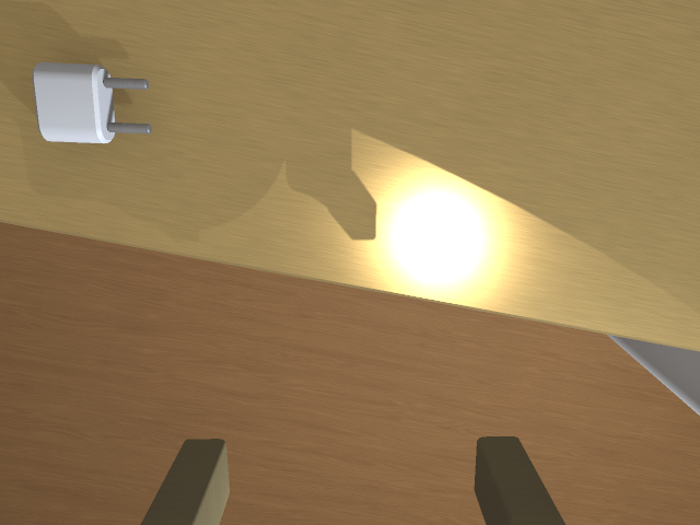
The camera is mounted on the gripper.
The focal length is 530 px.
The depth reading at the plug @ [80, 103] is 9.0 inches.
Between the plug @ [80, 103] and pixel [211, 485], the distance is 7.1 inches.
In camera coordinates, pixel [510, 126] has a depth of 9.8 inches.
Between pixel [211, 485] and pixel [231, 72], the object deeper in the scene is pixel [231, 72].
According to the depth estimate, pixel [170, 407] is 45.1 inches from the camera.
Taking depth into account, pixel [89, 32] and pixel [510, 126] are 7.7 inches apart.
